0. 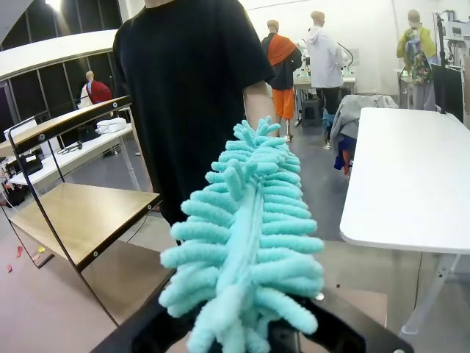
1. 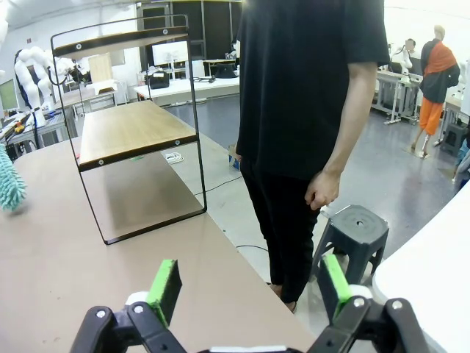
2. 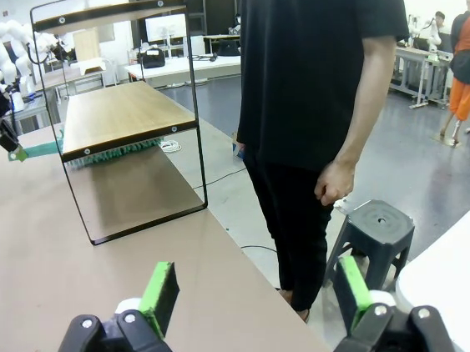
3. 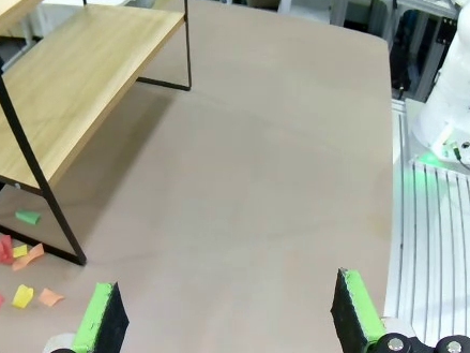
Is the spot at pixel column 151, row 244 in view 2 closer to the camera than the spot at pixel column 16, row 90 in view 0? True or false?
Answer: True
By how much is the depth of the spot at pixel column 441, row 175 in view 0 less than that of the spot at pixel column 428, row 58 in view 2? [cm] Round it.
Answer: 253 cm
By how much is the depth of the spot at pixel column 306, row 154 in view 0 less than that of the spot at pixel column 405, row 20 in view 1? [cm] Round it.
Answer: 75 cm
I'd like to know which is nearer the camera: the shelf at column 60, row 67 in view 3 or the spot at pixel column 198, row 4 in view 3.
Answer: The shelf at column 60, row 67 in view 3
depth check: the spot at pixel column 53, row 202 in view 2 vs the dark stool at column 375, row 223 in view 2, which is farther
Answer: The dark stool at column 375, row 223 in view 2
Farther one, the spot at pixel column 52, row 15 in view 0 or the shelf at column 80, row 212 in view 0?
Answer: The spot at pixel column 52, row 15 in view 0
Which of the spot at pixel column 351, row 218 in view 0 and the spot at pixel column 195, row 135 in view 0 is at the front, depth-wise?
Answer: The spot at pixel column 351, row 218 in view 0
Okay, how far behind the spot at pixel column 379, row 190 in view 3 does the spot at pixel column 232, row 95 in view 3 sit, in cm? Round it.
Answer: ~13 cm
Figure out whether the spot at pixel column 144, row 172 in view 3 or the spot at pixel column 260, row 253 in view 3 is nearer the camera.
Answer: The spot at pixel column 260, row 253 in view 3
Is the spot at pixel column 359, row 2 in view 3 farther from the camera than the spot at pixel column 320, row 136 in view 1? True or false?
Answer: True
